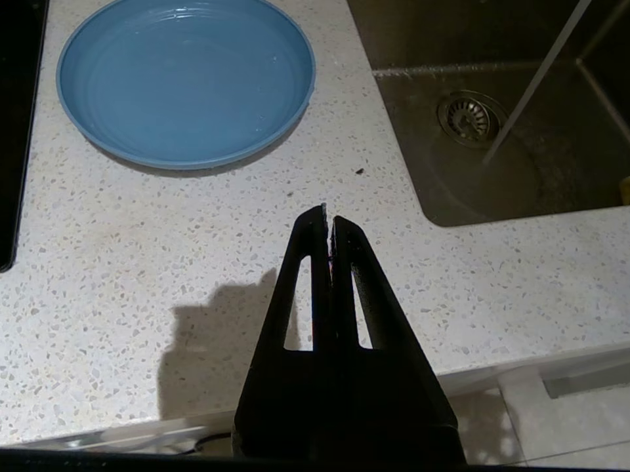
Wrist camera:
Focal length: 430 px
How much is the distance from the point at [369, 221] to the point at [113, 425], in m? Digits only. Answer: 0.215
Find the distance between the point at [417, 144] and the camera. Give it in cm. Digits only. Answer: 66.7
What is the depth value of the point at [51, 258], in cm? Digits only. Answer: 27.6
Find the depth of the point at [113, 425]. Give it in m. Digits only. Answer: 0.236
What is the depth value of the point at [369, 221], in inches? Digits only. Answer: 12.6
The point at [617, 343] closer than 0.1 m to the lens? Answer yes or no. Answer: No
